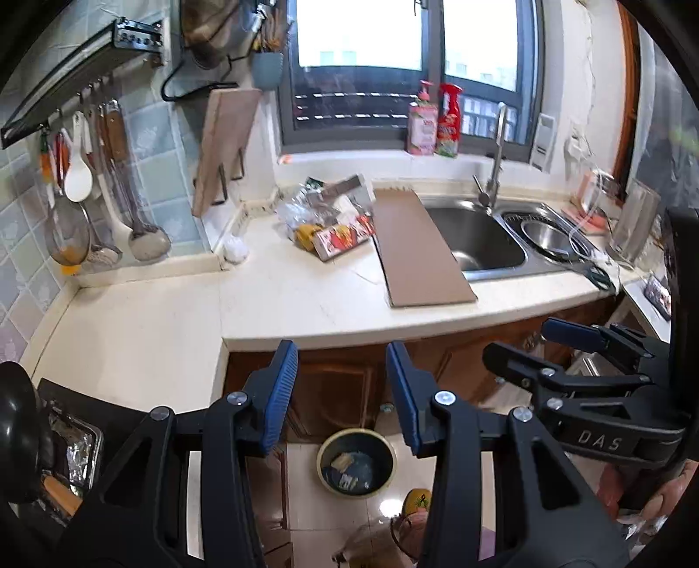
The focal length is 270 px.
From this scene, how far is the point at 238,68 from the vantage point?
0.492 m

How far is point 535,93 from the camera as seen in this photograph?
2.545 ft

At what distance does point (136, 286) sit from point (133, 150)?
392mm

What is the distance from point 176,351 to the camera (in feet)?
1.436

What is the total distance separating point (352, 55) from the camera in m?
0.752

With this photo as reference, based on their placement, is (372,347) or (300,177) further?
(300,177)

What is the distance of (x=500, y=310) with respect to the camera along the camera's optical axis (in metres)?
0.516

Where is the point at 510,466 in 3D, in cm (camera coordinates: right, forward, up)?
(4.7, 5.1, -5.5)

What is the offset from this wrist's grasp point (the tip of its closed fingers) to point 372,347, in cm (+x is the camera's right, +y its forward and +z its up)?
(5.4, 37.6, -10.1)

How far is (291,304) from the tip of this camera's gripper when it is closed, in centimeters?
42.3

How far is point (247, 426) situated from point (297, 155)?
0.996m

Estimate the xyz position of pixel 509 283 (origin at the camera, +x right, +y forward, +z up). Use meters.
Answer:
(0.414, 0.585, -0.015)

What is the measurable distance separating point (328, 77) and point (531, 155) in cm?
105.1

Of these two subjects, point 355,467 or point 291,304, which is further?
point 355,467

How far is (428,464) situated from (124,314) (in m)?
1.243

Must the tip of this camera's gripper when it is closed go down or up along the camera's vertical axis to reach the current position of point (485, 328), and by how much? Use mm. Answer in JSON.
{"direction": "down", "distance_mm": 80}

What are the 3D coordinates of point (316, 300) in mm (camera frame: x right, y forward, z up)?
(-60, 548, -47)

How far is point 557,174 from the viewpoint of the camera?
0.970 meters

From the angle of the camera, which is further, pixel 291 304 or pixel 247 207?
pixel 247 207

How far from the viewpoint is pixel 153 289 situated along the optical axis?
0.572 metres

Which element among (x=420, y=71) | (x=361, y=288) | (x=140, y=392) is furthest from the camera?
(x=420, y=71)

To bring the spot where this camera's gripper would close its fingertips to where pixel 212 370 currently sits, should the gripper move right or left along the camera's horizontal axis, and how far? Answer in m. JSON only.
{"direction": "left", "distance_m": 0.234}

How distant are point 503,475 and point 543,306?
652mm

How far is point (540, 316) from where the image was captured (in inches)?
21.51

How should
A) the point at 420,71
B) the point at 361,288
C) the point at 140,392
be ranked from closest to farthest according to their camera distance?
the point at 140,392 < the point at 361,288 < the point at 420,71

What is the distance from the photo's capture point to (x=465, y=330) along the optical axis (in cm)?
53.1

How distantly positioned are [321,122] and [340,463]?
1.320 meters
